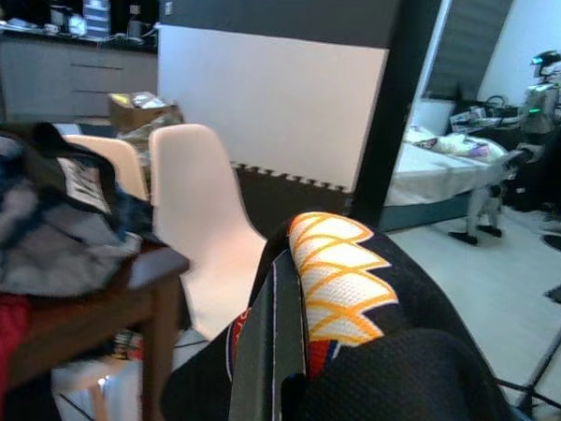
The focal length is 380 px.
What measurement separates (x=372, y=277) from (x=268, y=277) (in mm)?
23

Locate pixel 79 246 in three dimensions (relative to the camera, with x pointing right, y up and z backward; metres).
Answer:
(-0.237, -0.042, -0.451)

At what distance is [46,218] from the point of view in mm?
430

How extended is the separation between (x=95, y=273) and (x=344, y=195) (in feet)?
3.460

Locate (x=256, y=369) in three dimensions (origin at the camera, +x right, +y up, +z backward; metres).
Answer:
(-0.004, -0.029, -0.070)

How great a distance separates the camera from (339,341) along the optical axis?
0.235 feet

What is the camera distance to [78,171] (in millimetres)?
455

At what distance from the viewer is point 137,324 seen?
1.916 ft

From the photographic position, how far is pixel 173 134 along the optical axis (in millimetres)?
920

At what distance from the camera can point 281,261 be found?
0.092m

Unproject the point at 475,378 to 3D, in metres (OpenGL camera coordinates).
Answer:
(0.037, -0.032, -0.073)

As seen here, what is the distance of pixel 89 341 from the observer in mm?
468

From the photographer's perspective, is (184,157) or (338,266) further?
(184,157)

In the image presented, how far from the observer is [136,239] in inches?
22.53

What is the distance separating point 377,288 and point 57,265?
1.479 ft

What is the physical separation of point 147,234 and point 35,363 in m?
0.242

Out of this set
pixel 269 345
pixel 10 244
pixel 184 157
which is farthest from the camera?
pixel 184 157

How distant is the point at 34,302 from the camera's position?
436 millimetres

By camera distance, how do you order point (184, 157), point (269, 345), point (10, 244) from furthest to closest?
1. point (184, 157)
2. point (10, 244)
3. point (269, 345)

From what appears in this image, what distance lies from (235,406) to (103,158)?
0.504 m

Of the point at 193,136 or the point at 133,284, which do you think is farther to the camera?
the point at 193,136

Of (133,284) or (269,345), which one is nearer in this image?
(269,345)

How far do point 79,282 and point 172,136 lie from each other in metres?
0.537
